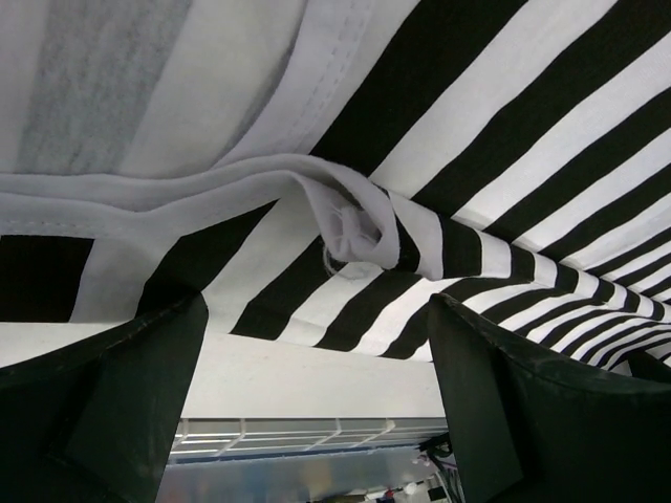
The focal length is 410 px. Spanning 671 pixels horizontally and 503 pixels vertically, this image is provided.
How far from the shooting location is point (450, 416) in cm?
12.1

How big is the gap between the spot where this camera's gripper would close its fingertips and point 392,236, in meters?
0.05

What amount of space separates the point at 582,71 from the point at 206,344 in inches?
6.59

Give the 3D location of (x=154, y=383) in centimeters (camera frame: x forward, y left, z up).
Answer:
(11.1, 4.7, -3.5)

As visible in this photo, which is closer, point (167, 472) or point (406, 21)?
point (406, 21)

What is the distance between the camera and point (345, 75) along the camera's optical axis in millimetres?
92

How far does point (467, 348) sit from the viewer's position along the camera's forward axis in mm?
106

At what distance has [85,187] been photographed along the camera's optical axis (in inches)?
3.99

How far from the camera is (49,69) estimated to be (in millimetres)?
79

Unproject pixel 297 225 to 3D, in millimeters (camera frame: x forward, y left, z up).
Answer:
(129, 9, 9)

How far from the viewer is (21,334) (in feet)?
0.49

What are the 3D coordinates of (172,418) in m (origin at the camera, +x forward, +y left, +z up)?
(0.124, 0.047, -0.049)

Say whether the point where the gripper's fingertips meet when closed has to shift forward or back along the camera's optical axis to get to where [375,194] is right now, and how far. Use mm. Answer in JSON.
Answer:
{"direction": "back", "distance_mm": 39}

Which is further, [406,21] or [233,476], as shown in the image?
[233,476]

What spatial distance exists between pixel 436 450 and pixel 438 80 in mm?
539

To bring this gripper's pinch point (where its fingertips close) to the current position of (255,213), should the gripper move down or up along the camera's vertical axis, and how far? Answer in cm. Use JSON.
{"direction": "up", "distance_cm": 2.9}

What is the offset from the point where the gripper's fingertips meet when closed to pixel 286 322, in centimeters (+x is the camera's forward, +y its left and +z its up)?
(1.9, 1.1, -1.0)

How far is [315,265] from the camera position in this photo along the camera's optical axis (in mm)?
148

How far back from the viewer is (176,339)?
12.7 cm

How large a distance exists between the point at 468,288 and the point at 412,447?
1.407 feet

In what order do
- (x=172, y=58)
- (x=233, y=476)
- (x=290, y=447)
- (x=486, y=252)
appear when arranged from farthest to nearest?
1. (x=233, y=476)
2. (x=290, y=447)
3. (x=486, y=252)
4. (x=172, y=58)

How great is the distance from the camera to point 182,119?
0.09 m

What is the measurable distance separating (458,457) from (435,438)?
46.2cm

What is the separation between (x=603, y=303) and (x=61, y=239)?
255mm

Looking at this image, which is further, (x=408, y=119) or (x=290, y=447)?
(x=290, y=447)

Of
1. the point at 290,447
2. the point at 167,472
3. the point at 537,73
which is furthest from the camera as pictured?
the point at 290,447

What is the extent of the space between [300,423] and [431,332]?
9.73 inches
